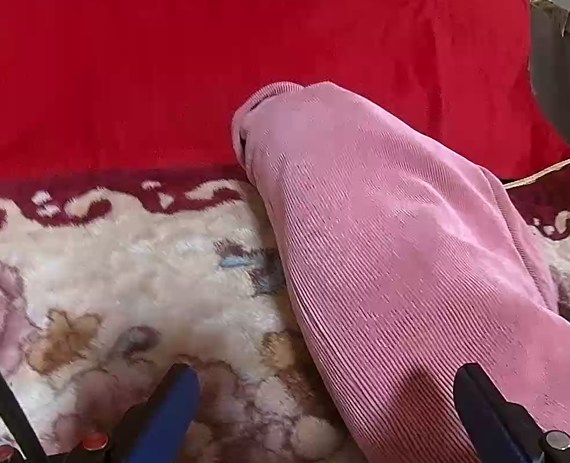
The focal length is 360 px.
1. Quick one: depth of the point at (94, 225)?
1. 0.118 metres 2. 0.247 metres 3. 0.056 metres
2
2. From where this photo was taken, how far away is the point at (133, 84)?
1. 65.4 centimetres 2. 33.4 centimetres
2
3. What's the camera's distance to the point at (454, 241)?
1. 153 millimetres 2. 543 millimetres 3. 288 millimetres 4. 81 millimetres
1
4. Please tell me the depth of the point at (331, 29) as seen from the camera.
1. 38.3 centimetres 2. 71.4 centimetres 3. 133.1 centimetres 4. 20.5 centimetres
1
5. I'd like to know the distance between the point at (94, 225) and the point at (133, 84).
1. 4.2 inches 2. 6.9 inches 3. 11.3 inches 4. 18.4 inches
2
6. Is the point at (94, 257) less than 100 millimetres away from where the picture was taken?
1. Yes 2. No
2
